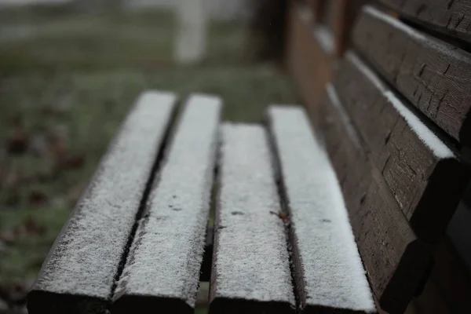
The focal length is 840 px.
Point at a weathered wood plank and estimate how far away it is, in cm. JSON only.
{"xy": [403, 151], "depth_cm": 137.6}
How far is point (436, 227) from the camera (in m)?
1.256
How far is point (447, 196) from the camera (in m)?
1.241
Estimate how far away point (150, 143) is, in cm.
181.6
